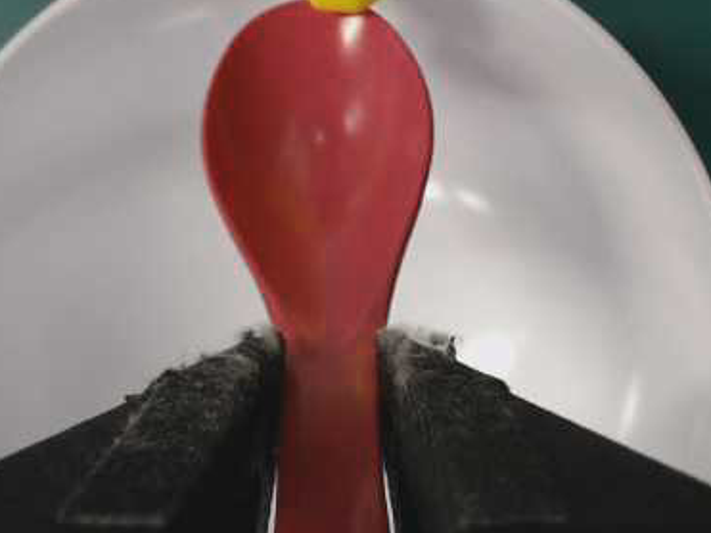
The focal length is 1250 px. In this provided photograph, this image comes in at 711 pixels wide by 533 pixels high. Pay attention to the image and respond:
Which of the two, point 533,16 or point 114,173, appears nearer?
point 533,16

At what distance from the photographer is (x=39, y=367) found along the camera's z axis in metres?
0.251

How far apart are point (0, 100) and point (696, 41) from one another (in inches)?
5.88

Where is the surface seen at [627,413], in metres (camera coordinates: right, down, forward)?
(0.051, 0.027, 0.231)

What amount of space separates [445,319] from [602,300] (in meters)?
0.038

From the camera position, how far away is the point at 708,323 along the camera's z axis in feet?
0.694

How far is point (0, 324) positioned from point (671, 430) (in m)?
0.129

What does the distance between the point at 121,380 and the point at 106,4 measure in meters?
0.080

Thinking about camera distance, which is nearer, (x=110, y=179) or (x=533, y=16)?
(x=533, y=16)

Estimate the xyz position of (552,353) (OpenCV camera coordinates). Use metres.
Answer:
(0.040, 0.018, 0.253)

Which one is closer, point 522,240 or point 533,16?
point 533,16

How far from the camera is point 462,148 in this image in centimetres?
26.1

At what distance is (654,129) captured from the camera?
212 mm

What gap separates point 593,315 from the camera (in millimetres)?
244

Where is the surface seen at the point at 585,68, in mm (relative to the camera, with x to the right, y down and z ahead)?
(40, -35, 220)

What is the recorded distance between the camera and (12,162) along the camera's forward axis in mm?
240

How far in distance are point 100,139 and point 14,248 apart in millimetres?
28

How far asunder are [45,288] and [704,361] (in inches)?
5.11

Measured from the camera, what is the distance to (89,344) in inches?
10.24

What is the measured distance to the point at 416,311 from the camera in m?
0.266

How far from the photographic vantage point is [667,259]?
222 millimetres
